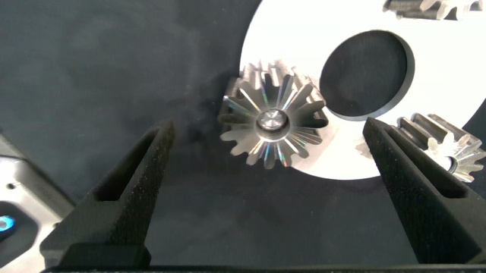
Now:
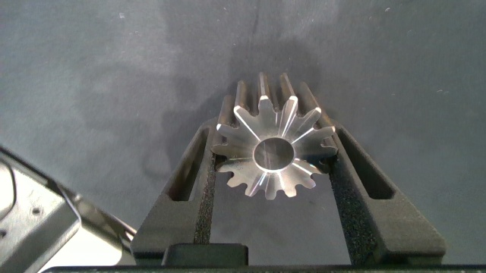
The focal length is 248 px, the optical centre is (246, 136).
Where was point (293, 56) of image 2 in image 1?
[343, 243]
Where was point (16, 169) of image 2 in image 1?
hidden
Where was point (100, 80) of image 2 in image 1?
[210, 226]
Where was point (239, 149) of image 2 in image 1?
moved
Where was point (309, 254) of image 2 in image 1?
out of view
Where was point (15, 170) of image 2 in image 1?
hidden
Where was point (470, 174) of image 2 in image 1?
out of view
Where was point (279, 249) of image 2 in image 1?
out of view
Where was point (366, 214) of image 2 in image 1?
on the gripper
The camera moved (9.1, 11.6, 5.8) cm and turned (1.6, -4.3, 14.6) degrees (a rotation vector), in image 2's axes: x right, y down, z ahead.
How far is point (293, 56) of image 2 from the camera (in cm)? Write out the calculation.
Match in image 1: (343, 243)
Lens distortion: small
With the camera's turn undone = (343, 243) rotated by (-1.6, 4.3, -14.6) degrees = (393, 224)
Parallax in y = 224 - 56 = 168 px
Pixels from centre = 224 - 136 = 88 px
Depth = (focal length · move down - pixels from centre · move ahead) / parallax = (248 · 11.6 - 88 · 5.8) / 168 = (2876.8 - 510.4) / 168 = 2366.4 / 168 = 14.1 cm
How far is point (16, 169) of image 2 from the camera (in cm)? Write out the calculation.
Match in image 1: hidden, so can't triangulate
Depth ≈ 24.3 cm
